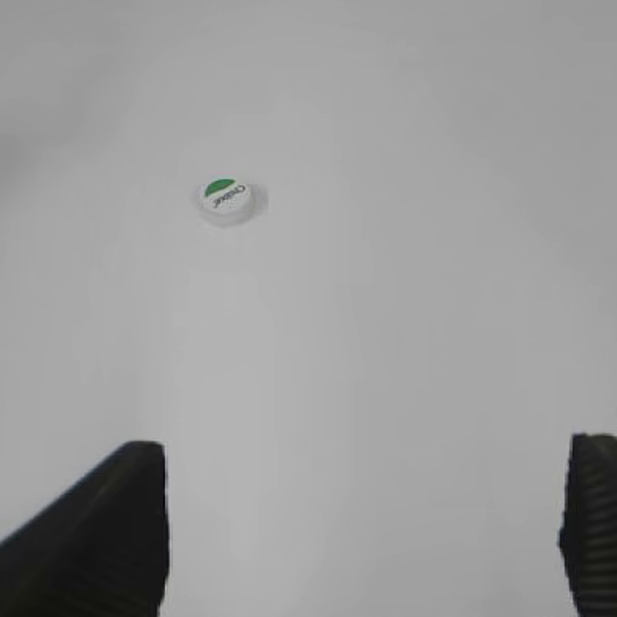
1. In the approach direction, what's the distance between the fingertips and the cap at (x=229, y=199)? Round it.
35cm
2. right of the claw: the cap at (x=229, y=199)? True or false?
False
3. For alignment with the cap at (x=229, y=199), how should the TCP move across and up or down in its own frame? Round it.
8cm to the left / 4cm down
